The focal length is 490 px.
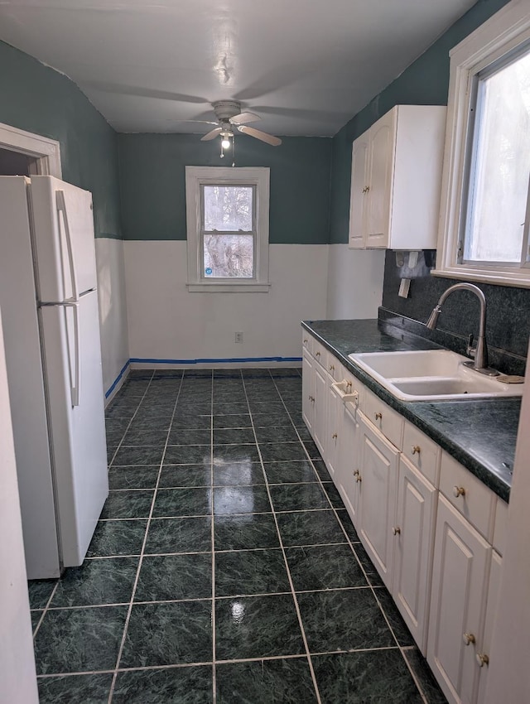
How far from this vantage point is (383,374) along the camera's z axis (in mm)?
2488

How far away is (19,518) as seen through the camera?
1.10 m

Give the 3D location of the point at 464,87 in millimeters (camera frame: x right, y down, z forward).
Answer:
(963, -1279, 2391)

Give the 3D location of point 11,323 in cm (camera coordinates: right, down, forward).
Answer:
(-97, -11, 190)

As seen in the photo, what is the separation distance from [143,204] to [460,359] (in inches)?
155

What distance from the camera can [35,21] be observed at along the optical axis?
8.35 feet

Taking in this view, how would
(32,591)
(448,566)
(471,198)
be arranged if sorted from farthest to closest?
(471,198) → (32,591) → (448,566)

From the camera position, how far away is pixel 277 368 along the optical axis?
5.64 meters

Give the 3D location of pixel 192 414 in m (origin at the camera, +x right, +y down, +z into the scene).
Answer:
(-0.60, 0.52, 4.12)

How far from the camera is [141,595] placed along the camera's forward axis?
2.01 metres

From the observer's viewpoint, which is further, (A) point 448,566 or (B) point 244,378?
(B) point 244,378

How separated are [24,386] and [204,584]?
110 cm

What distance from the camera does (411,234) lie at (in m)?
2.65

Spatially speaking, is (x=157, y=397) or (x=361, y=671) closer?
(x=361, y=671)

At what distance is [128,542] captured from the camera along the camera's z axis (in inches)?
93.0

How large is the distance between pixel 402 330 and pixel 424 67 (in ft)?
5.05

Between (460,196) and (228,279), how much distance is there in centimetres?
324

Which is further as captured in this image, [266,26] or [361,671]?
[266,26]

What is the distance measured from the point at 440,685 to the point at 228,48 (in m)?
3.19

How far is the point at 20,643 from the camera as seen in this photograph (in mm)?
1066

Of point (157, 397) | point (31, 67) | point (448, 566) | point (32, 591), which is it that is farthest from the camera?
point (157, 397)

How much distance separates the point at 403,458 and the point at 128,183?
444 cm

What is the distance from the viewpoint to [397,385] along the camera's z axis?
2105 millimetres
